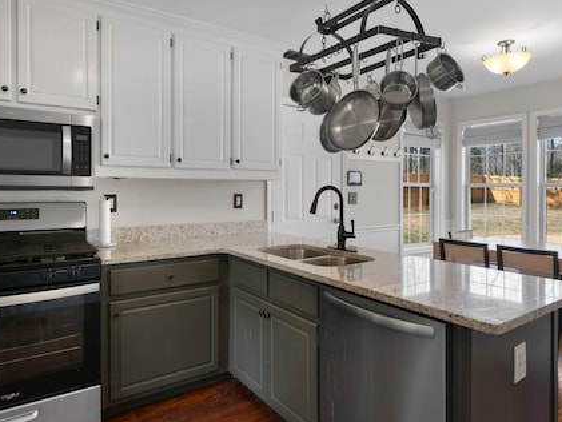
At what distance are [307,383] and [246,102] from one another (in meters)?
2.00

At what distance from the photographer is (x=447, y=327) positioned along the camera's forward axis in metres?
1.32

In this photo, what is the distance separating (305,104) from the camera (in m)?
2.29

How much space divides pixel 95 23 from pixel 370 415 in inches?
102

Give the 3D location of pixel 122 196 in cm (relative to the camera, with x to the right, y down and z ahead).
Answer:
(-110, -10, 292)

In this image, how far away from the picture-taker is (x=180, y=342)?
2.55 metres

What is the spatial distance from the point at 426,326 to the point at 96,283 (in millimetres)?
1685

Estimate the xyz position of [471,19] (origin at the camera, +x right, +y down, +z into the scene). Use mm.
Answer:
(1350, -1352, 2793)

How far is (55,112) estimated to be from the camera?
2391 mm

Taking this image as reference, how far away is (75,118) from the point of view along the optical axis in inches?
96.2

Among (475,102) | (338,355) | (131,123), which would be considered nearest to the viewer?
(338,355)

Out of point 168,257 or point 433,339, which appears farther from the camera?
point 168,257

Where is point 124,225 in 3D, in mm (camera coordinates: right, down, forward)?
(-1086, 95, 2942)

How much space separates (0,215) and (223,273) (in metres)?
1.34

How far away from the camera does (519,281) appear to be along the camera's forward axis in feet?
5.45

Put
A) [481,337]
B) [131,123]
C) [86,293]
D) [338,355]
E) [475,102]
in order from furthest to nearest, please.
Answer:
[475,102] → [131,123] → [86,293] → [338,355] → [481,337]

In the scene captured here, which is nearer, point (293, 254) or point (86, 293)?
point (86, 293)

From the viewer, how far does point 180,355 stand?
255 cm

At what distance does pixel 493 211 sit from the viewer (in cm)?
503

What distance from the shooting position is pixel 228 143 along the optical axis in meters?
3.00

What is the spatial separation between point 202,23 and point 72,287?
1891mm

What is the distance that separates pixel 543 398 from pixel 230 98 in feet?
8.25

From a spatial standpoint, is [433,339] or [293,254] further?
[293,254]
